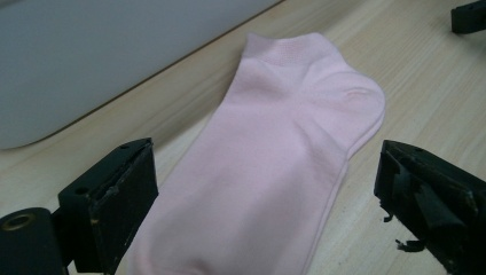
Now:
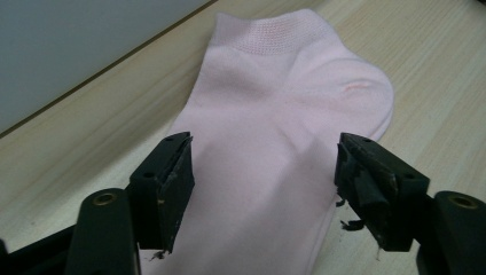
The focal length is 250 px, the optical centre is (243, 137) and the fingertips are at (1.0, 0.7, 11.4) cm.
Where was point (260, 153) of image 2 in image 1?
[281, 140]
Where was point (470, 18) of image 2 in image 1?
[446, 45]
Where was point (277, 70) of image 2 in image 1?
[294, 78]
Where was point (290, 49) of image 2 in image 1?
[304, 63]
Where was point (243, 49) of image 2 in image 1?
[268, 61]
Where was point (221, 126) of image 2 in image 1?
[250, 119]
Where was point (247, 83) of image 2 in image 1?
[270, 86]
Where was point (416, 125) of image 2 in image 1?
[403, 125]
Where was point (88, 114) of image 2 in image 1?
[144, 106]
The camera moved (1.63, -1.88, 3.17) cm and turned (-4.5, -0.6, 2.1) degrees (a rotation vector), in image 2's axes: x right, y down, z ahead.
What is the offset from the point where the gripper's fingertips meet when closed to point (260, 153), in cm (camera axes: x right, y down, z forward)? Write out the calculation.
Match in image 1: (281, 140)
Lens distortion: small
Corrected for the turn = (281, 140) rotated by (4.5, 0.6, -2.1) degrees = (284, 119)
Disparity in y = 119 - 153 = -34 px
Pixels from centre = 119 - 137 = -18 px
Depth = (focal length × move down - pixels from centre × move ahead) / disparity = (250 × (-1.88) - (-18) × 3.17) / (-34) = (-470 - (-57.06)) / (-34) = -412.94 / (-34) = 12.1 cm
Right of the camera = (x - centre x) × depth / focal length = (260 - 243) × 12.1 / 250 = 0.8 cm
Down from the camera = (y - centre y) × depth / focal length = (153 - 137) × 12.1 / 250 = 0.8 cm
From the fingertips = (right, down, depth) - fingertips = (0.8, 0.8, 12.1) - (1.0, 0.7, 11.4) = (-0.2, 0.1, 0.7) cm
Would the fingertips close on that exact spot? maybe
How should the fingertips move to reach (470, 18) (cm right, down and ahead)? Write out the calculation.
Match in image 1: (446, 45)
Lens distortion: small, but the shift is too small to rely on once the turn is undone
Estimated depth ≈ 16.6 cm
Right of the camera ≈ 15.2 cm
Down from the camera ≈ -8.0 cm
From the fingertips = (right, down, depth) - fingertips = (15.2, -8.0, 16.6) - (1.0, 0.7, 11.4) = (14.2, -8.7, 5.2) cm
Would the fingertips close on that exact spot? no
